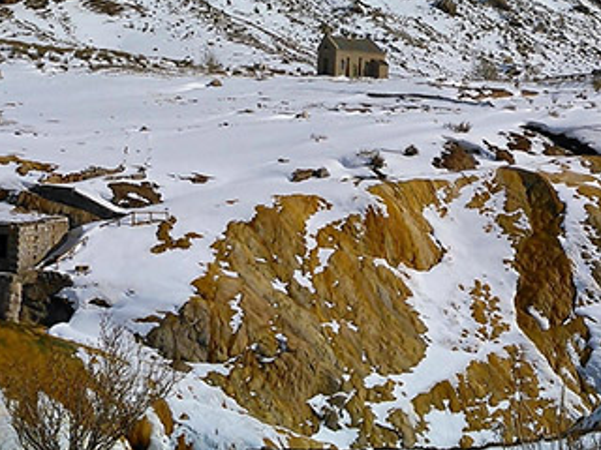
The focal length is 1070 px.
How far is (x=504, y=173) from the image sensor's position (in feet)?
79.2

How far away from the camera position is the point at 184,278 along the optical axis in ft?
57.3

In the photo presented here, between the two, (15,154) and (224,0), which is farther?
(224,0)

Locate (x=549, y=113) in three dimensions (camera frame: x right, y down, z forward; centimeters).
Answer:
(766, -346, 3326)

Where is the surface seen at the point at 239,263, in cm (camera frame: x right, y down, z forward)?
(-106, 66, 1833)

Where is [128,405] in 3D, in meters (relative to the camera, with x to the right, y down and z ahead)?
(-1.92, 2.02, 11.84)

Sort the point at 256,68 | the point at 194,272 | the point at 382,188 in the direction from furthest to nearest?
the point at 256,68 → the point at 382,188 → the point at 194,272

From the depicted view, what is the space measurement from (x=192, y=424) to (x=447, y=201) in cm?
1031

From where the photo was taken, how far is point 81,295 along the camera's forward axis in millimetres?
16914

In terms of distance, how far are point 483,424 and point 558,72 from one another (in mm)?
60923

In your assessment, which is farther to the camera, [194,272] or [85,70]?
[85,70]

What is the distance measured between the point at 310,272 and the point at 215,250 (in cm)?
177

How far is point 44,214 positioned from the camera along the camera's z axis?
1903cm

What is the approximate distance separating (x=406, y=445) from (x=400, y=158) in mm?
11168

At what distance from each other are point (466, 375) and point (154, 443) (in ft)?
20.8

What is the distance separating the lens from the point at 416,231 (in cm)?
2122

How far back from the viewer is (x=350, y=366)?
676 inches

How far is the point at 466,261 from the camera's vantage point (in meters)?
21.2

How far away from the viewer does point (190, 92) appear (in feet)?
129

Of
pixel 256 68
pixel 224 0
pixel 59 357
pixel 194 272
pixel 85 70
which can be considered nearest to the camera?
pixel 59 357

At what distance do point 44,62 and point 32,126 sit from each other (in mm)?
20154

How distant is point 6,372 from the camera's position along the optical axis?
14357 millimetres

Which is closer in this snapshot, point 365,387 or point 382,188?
point 365,387
